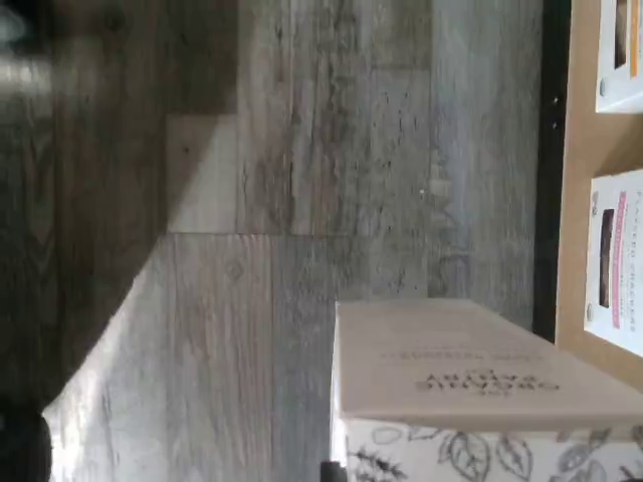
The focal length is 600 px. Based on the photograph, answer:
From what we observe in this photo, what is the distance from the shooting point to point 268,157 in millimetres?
548

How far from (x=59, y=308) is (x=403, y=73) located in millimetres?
379

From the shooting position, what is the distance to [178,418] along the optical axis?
0.563m

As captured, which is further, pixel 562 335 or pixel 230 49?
pixel 230 49

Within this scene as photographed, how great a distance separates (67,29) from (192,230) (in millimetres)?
211

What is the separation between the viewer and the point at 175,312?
0.558 meters

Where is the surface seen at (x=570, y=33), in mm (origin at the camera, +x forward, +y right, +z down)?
(480, 189, -172)

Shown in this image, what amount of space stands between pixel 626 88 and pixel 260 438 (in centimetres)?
41.6

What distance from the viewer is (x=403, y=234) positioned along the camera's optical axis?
21.62 inches

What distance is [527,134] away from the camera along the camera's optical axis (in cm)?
54.2

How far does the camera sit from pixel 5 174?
1.825 ft

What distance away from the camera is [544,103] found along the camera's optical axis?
0.540m

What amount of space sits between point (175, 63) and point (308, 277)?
0.226 metres

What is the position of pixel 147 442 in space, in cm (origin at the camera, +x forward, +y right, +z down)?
(56.6, -17.0, 17.6)

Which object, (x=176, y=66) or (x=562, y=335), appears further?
(x=176, y=66)

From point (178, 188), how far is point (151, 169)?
3.0cm

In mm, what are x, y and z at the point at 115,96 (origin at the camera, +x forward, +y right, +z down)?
(549, -194, -140)

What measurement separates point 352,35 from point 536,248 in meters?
0.252

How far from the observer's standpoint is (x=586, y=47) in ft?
1.534

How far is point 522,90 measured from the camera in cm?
54.0
